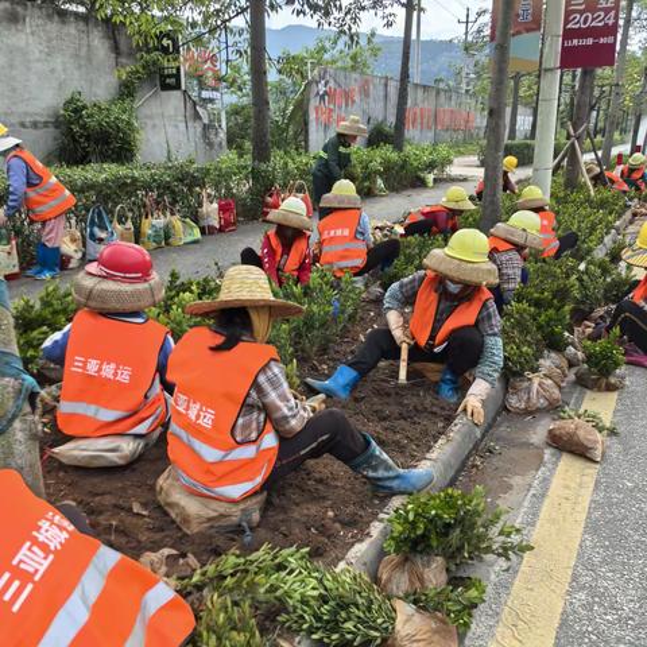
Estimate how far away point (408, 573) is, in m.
2.52
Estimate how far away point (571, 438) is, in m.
3.86
